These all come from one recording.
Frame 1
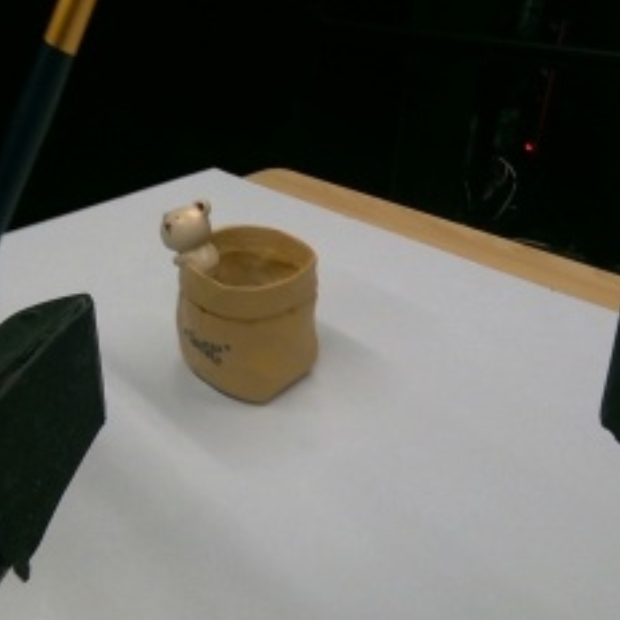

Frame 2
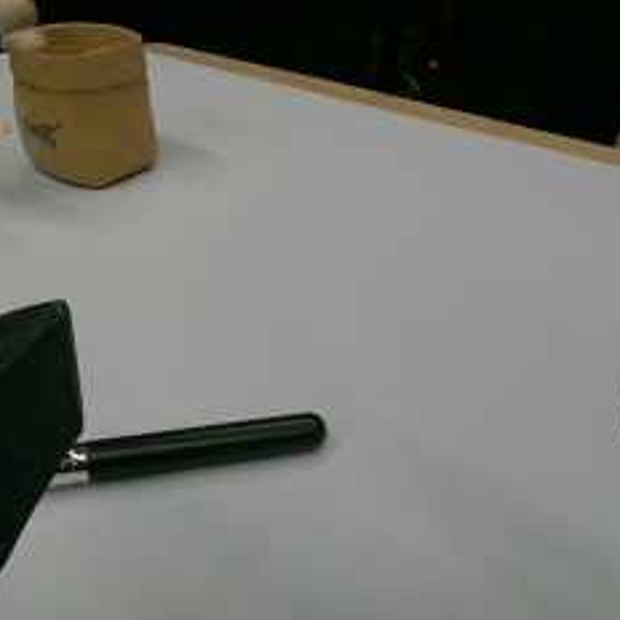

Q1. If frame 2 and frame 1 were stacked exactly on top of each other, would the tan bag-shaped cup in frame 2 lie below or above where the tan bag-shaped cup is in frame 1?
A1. Above.

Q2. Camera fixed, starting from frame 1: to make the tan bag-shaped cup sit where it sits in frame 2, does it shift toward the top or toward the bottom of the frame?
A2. Toward the top.

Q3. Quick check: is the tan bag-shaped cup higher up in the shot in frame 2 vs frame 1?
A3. Yes.

